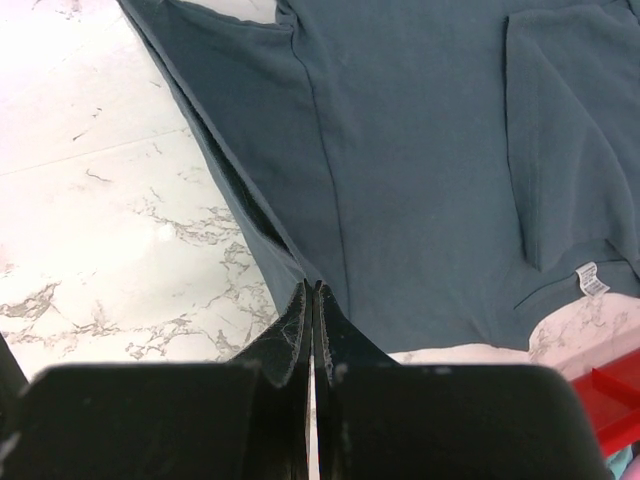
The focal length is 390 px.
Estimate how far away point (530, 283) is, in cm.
33.2
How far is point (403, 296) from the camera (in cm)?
29.3
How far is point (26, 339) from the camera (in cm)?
22.4
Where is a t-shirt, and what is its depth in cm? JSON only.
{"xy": [427, 157], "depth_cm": 27.4}
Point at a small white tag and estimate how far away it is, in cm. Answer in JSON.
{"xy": [592, 287], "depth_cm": 34.6}
